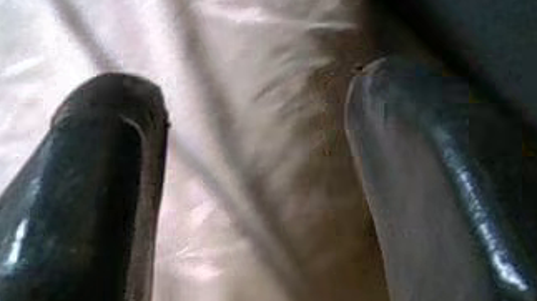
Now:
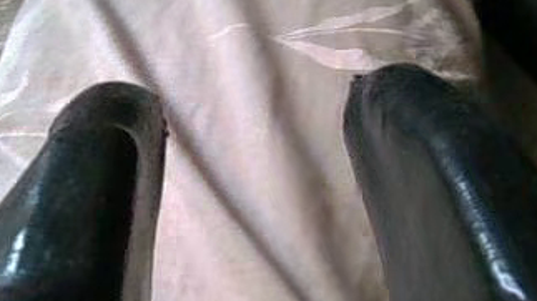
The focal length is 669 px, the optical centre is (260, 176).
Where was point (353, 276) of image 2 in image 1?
[242, 161]
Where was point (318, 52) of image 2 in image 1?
[227, 14]
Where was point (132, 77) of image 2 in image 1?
[74, 40]
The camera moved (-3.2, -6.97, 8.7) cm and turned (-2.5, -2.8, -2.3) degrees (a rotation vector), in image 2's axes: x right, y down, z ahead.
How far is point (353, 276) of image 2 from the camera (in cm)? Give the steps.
In image 1: (242, 161)
Lens distortion: small
Corrected for the turn = (242, 161) rotated by (2.5, 2.8, 2.3) degrees = (276, 132)
Parallax in y = 132 − 276 = -144 px
Pixels from centre = 132 − 176 = -44 px
Depth = (focal length × move down − pixels from centre × move ahead) ÷ parallax = (669 × (-6.97) − (-44) × 8.7) ÷ (-144) = (-4662.93 − (-382.8)) ÷ (-144) = -4280.13 ÷ (-144) = 29.7 cm
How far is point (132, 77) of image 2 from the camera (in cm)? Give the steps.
In image 1: (74, 40)
Lens distortion: small
Corrected for the turn = (74, 40) rotated by (2.5, 2.8, 2.3) degrees = (113, 4)
Parallax in y = 4 − 77 = -73 px
Pixels from centre = 4 − 176 = -172 px
Depth = (focal length × move down − pixels from centre × move ahead) ÷ parallax = (669 × (-6.97) − (-172) × 8.7) ÷ (-73) = (-4662.93 − (-1496.4)) ÷ (-73) = -3166.53 ÷ (-73) = 43.4 cm
